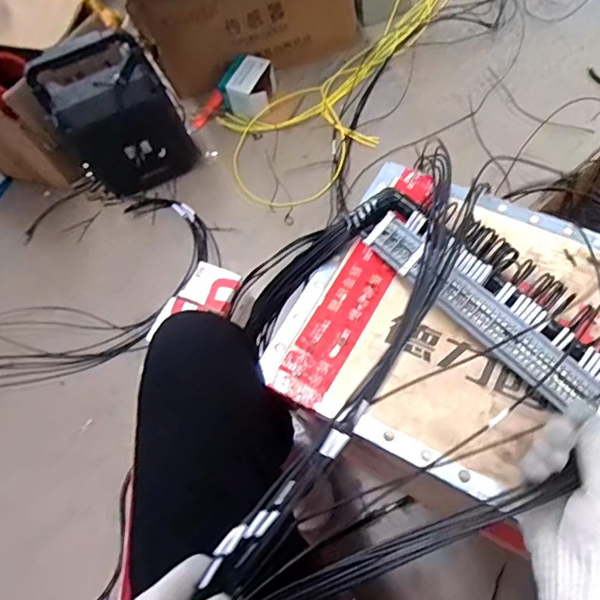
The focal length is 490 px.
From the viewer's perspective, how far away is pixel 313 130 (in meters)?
1.249

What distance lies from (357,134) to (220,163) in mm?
343

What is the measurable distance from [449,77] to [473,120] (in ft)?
0.495

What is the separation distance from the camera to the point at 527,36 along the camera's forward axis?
1.275 metres

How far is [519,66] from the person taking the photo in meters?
1.237

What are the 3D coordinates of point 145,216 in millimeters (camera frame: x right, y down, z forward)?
(-350, -196, 1195)

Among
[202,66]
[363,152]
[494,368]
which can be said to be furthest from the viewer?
[202,66]

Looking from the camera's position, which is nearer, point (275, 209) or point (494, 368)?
point (494, 368)

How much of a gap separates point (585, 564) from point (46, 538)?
901 millimetres

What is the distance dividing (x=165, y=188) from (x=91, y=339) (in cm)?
39.8

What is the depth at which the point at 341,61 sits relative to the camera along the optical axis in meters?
1.345

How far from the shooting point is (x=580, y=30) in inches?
49.95

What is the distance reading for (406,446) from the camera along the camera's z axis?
469 millimetres

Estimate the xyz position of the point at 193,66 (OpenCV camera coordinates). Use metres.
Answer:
(-0.266, -0.608, 1.311)

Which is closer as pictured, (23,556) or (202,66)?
(23,556)

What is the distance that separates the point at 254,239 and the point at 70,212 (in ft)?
1.512

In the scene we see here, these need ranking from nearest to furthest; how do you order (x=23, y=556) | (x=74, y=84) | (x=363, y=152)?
(x=23, y=556) → (x=74, y=84) → (x=363, y=152)

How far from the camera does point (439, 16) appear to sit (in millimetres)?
1387

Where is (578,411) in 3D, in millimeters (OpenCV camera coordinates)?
(200, 80, 326)

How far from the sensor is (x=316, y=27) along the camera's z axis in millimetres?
1306

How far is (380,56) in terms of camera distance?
133.0 centimetres

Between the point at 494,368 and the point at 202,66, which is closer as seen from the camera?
the point at 494,368

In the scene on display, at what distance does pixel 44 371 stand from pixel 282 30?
1.000 m
